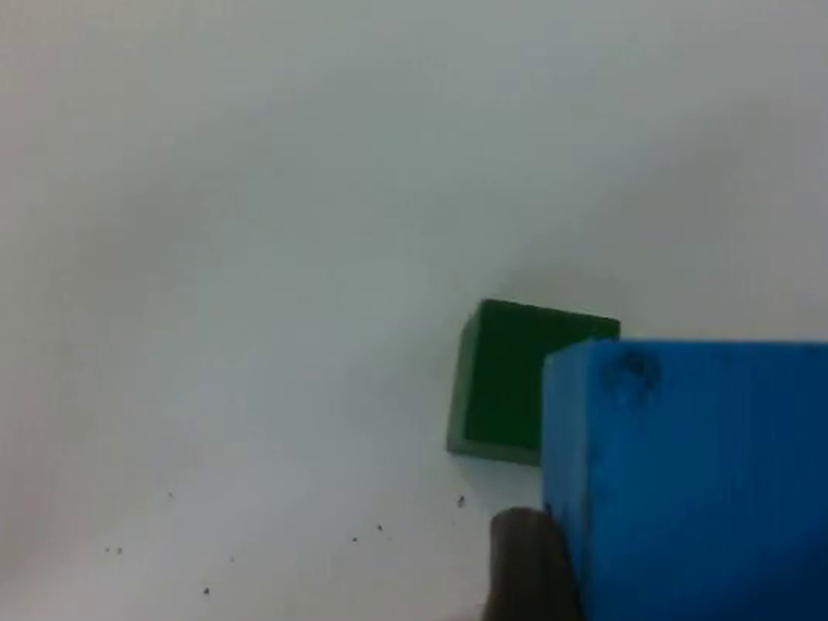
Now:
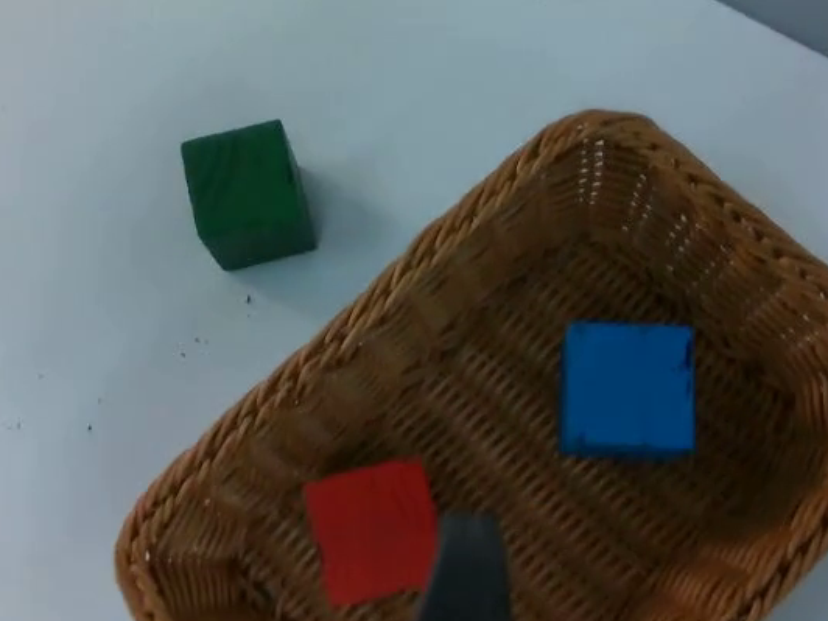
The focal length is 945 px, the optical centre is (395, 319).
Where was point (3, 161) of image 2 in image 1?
[230, 186]
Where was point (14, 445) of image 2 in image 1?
[115, 575]
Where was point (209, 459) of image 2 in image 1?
out of view
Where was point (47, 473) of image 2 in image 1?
out of view
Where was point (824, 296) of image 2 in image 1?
out of view
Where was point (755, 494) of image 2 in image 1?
out of view
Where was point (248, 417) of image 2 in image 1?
out of view
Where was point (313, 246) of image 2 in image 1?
hidden
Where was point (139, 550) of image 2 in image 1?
out of view
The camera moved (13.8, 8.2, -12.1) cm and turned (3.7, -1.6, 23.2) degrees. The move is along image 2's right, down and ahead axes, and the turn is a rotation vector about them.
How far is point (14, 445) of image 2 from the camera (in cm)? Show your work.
In image 1: (115, 575)
Lens distortion: small
Without the rotation = (115, 575) rotated by (-3.7, 1.6, -23.2) degrees = (274, 725)
Parallax in y = 725 - 445 = 280 px
Pixels from centre = 725 - 319 = 406 px
Depth = (focal length * move down - pixels from centre * move ahead) / parallax = (945 * 8.2 - 406 * (-12.1)) / 280 = (7749 - (-4912.6)) / 280 = 12661.6 / 280 = 45.2 cm
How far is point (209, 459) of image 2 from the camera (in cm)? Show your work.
In image 1: out of view, so can't triangulate
Estimated depth ≈ 38.2 cm
